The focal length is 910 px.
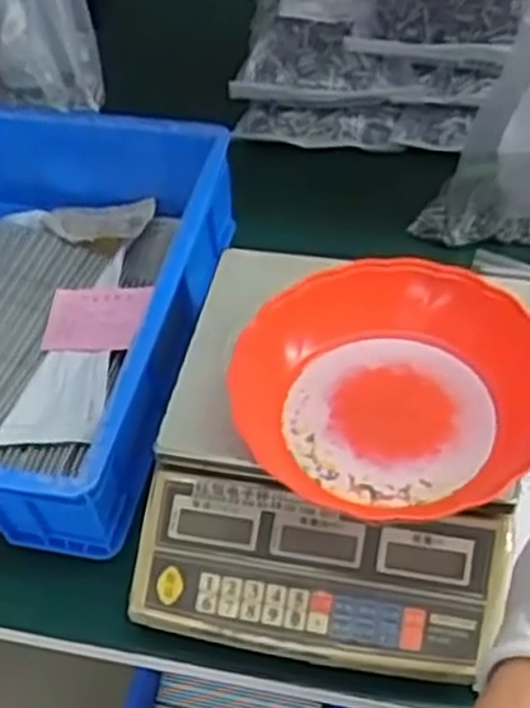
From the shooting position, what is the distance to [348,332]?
0.661 m

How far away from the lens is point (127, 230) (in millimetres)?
861

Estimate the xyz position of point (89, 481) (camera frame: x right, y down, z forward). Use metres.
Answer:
(-0.121, 0.088, 0.623)

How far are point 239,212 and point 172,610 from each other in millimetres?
496

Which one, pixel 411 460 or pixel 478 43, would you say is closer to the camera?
pixel 411 460

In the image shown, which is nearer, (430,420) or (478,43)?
(430,420)

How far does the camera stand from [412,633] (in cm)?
58.6

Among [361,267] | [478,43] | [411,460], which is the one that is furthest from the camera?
[478,43]

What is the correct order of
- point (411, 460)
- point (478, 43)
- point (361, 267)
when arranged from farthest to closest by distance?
1. point (478, 43)
2. point (361, 267)
3. point (411, 460)

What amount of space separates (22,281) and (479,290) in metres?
0.406

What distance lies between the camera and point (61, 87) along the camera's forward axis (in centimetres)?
98.6

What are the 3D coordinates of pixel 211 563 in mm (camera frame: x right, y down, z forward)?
(-37, 146, 621)

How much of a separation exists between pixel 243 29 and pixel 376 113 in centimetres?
52.1

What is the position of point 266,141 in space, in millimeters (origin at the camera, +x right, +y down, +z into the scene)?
(1, -208, 969)

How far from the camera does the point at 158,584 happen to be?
0.623m

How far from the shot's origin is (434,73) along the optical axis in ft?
3.021

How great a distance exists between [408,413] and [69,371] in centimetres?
30.2

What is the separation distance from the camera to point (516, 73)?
85.4 cm

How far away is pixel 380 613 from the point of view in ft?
1.948

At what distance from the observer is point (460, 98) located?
0.925 m

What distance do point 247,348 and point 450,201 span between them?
1.120ft

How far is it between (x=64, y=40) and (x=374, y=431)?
0.574 meters
